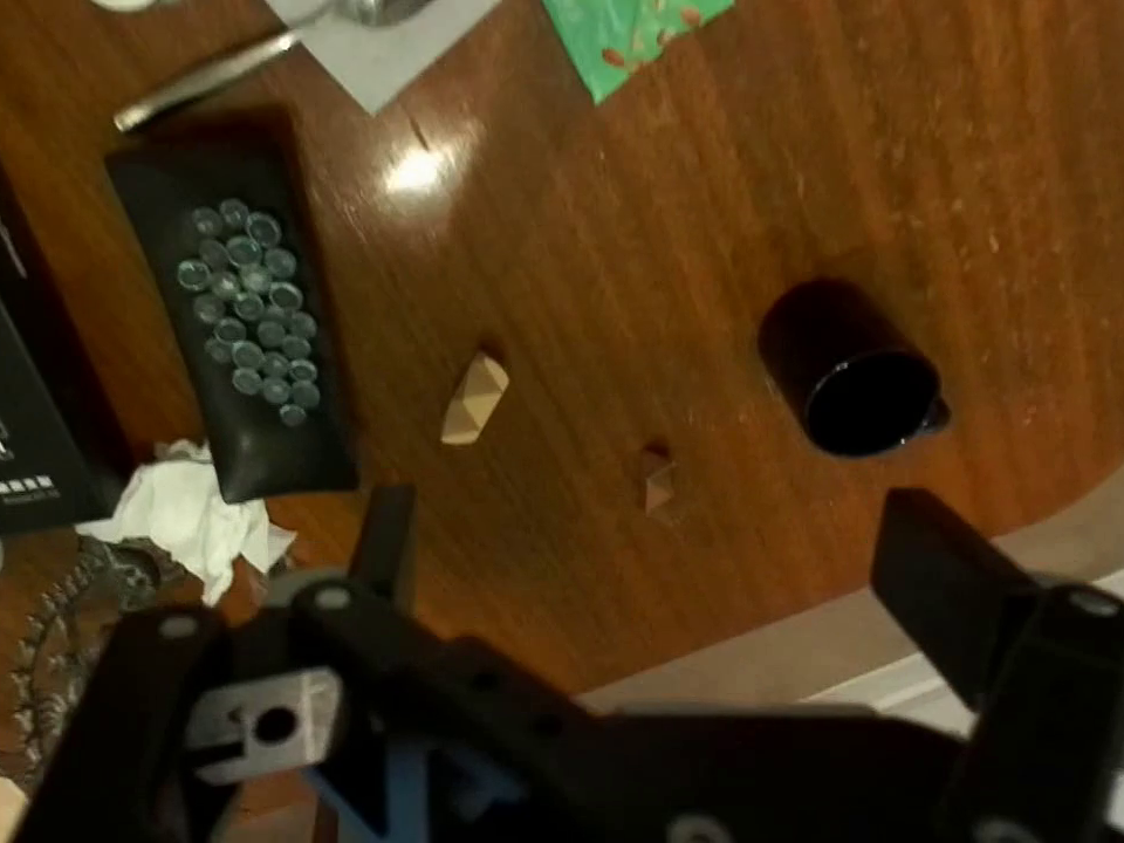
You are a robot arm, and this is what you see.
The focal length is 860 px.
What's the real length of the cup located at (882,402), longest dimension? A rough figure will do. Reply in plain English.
I'd put the cup located at (882,402) at 120 mm.
